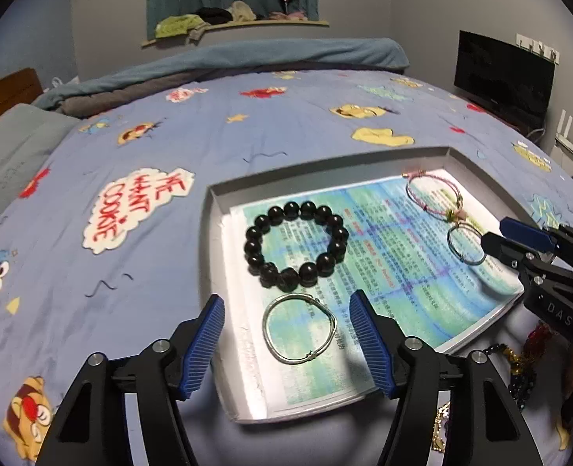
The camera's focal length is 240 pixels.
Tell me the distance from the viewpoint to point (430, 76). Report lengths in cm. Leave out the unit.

139.0

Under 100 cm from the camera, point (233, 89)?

yes

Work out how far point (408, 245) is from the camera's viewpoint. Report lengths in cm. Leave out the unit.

18.7

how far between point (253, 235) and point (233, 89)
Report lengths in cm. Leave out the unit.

64.1

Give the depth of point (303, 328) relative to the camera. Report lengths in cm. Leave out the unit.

14.6

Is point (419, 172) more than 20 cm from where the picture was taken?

yes

